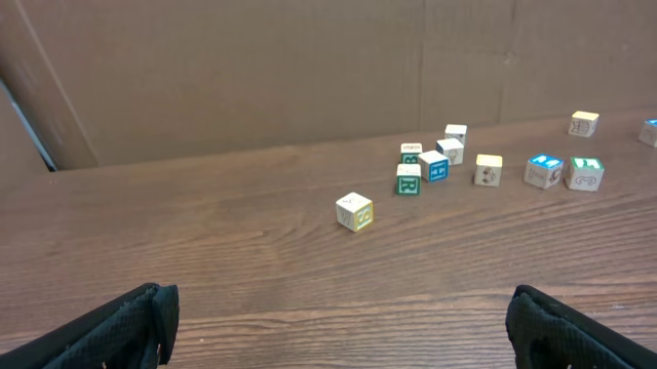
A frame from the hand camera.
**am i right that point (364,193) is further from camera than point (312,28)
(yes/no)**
no

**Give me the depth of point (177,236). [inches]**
roughly 16.4in

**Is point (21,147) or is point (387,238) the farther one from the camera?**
point (21,147)

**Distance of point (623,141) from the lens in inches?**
roughly 19.9in

